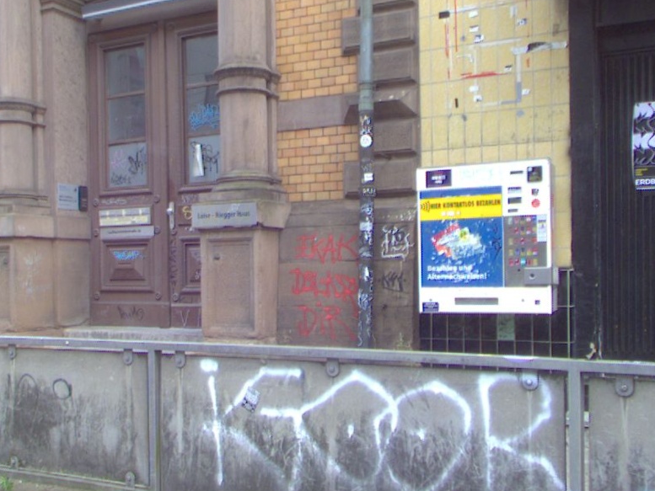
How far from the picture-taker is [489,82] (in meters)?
6.51

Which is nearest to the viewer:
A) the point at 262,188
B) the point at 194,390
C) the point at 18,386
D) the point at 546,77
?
the point at 194,390

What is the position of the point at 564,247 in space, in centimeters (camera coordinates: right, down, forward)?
(170, 2, 622)

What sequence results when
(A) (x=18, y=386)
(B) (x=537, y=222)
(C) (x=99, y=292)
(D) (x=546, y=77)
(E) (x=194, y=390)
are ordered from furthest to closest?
(C) (x=99, y=292), (D) (x=546, y=77), (B) (x=537, y=222), (A) (x=18, y=386), (E) (x=194, y=390)

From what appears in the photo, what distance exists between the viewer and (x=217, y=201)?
6774mm

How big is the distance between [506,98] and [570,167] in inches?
27.7

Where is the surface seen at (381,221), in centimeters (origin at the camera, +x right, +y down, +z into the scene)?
(41, -18, 663)

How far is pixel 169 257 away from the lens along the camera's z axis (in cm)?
812

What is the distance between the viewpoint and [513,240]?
19.4 feet

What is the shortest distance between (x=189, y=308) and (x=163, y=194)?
114cm

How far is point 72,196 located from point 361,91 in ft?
10.8

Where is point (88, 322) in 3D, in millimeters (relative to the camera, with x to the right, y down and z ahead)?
(-2516, 773, 8493)

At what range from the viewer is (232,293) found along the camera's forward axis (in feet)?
22.2

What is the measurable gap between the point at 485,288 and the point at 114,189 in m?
4.24

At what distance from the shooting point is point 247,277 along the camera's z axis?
6724mm

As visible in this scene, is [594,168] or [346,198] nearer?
[594,168]

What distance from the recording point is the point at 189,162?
8.12 meters

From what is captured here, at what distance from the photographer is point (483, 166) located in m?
6.53

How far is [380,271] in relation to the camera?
657 cm

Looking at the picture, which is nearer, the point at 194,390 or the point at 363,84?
the point at 194,390

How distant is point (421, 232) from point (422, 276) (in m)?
0.33

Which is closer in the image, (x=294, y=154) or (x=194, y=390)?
(x=194, y=390)

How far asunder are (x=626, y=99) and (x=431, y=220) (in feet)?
5.34
